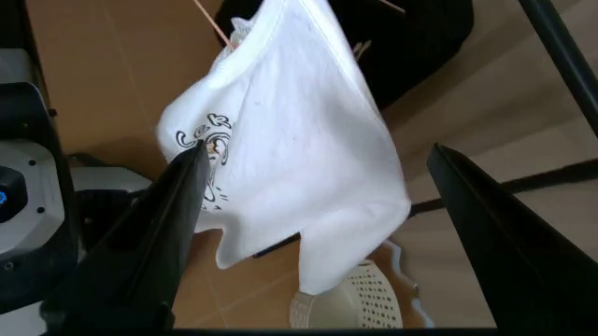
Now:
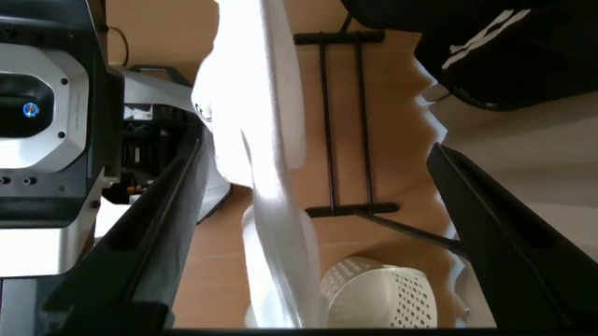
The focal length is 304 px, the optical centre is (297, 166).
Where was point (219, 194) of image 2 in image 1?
hidden
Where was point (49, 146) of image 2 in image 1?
[29, 224]
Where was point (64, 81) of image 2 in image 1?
[31, 163]
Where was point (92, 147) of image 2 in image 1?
[70, 217]
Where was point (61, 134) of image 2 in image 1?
[40, 210]
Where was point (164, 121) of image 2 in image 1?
[86, 207]
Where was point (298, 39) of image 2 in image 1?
hidden
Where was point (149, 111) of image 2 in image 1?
hidden
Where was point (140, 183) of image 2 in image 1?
hidden
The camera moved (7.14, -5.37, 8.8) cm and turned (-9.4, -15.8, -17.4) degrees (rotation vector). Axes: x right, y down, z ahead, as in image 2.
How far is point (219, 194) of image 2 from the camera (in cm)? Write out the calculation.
Match in image 1: hidden, so can't triangulate
Depth ≈ 100.1 cm
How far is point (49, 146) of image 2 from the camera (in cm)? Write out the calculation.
Match in image 1: (29, 224)
Lens distortion: too large to triangulate
Depth ≈ 33.2 cm
